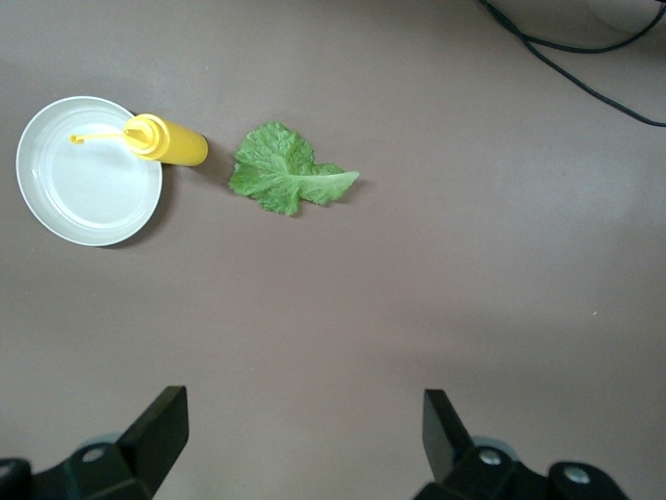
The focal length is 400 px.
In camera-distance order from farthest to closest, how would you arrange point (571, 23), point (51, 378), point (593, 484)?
point (51, 378), point (571, 23), point (593, 484)

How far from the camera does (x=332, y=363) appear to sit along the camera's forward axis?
0.60 m

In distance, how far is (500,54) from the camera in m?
0.54

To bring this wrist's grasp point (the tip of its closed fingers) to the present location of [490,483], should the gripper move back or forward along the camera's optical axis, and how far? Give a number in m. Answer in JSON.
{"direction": "back", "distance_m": 0.070}

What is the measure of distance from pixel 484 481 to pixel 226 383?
572mm

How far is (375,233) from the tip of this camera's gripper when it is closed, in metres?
0.42

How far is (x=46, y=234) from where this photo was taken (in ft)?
1.90

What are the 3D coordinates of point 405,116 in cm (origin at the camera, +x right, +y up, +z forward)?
(9.5, 18.5, 54.8)

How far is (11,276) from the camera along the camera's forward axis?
0.59 metres

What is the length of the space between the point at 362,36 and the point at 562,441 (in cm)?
66.2

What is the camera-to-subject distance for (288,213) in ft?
1.84

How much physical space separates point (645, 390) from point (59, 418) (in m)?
0.90

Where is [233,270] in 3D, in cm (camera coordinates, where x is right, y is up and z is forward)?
(-14.8, -2.7, 58.4)

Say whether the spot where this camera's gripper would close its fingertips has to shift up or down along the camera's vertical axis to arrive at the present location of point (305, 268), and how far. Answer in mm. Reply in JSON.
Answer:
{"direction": "up", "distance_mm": 36}

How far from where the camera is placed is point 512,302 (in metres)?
0.58

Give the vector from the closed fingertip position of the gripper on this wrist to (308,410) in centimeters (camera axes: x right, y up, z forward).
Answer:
(-3.1, -18.4, 45.0)

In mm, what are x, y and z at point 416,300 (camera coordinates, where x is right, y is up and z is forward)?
(118, -71, 586)

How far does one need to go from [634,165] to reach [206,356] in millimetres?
672

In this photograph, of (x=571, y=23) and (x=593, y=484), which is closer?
(x=593, y=484)

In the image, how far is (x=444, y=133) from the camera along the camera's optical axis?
1.808ft

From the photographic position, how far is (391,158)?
55.7 centimetres

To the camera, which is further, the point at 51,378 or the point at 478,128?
the point at 51,378

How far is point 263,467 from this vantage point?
630 millimetres

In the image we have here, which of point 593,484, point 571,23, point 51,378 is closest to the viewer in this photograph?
point 593,484

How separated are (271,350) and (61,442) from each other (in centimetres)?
36.8

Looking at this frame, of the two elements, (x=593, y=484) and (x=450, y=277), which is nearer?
(x=593, y=484)

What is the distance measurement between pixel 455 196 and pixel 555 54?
22.7 centimetres
